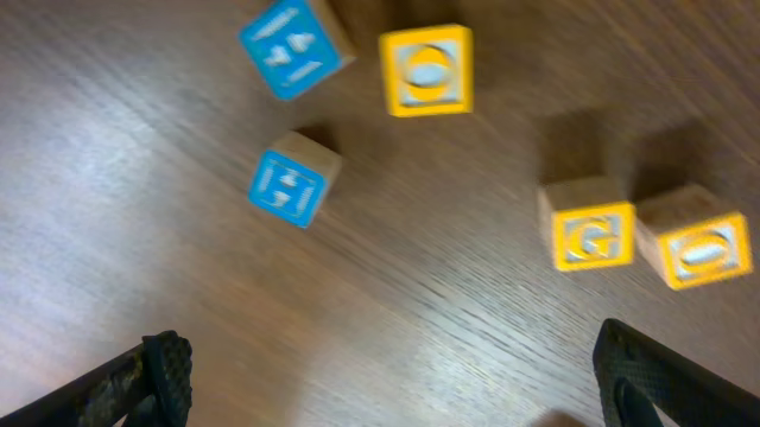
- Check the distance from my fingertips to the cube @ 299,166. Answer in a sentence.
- It's 0.097 metres.
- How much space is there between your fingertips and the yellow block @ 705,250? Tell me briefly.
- roughly 0.151 metres
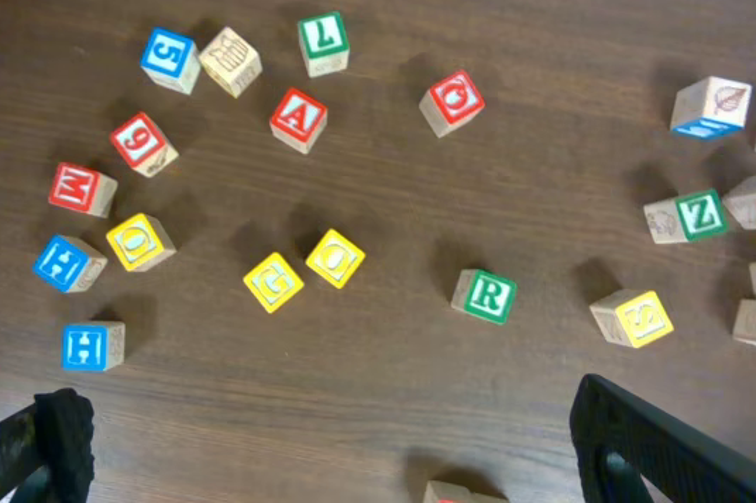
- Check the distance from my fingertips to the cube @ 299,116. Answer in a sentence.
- It's 0.254 metres.
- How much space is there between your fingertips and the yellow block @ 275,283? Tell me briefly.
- roughly 0.219 metres
